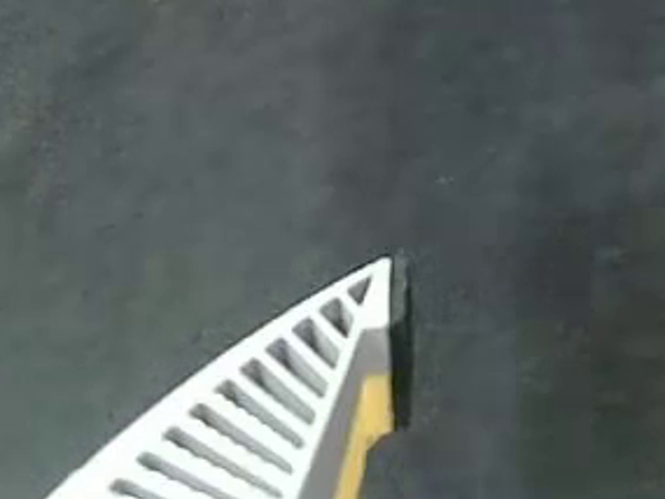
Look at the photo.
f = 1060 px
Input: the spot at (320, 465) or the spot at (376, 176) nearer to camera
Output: The spot at (320, 465).
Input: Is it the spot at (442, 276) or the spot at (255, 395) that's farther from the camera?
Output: The spot at (442, 276).
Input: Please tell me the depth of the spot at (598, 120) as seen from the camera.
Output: 14.1 centimeters.
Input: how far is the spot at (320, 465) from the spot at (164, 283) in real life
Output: 7.2 centimeters.
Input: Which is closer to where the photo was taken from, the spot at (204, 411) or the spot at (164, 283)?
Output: The spot at (204, 411).
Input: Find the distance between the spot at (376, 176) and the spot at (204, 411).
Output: 5.8 centimeters.
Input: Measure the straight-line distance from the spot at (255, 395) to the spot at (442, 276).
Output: 5.2 centimeters.
